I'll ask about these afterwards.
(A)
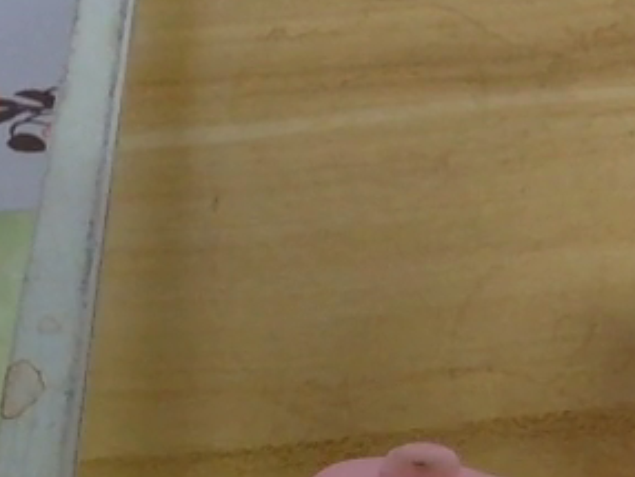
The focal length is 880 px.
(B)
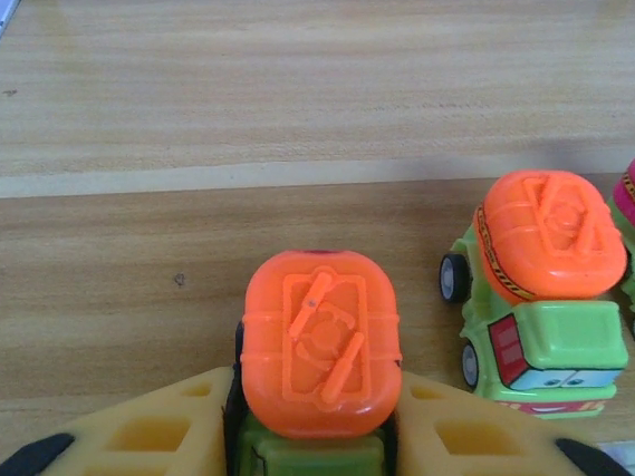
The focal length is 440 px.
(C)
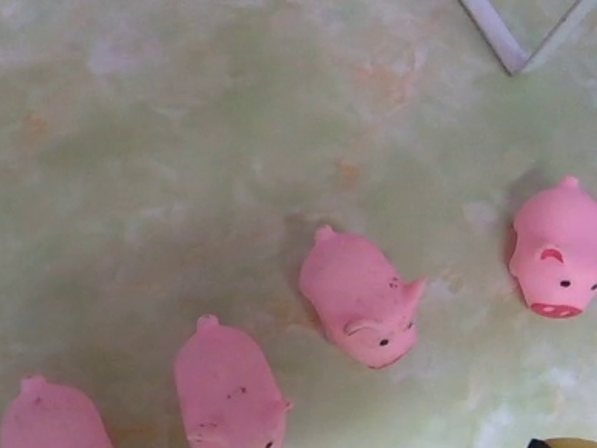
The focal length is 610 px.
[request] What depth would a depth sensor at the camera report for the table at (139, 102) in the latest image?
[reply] 238 mm
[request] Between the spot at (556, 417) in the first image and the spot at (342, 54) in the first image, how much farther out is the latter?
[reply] 51 mm
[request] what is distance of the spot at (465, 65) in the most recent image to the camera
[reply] 276 mm
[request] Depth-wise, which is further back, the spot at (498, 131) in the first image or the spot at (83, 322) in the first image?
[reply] the spot at (498, 131) in the first image
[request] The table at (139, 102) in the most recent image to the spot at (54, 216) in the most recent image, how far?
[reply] 58 mm
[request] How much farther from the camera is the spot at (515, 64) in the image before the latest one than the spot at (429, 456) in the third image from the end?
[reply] 92 mm
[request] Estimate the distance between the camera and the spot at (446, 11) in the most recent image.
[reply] 288 mm
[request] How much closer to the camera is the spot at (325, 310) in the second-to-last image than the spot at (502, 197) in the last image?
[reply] 179 mm
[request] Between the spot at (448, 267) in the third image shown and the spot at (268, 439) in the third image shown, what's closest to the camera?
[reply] the spot at (268, 439) in the third image shown
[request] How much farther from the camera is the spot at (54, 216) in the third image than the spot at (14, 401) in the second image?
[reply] 111 mm
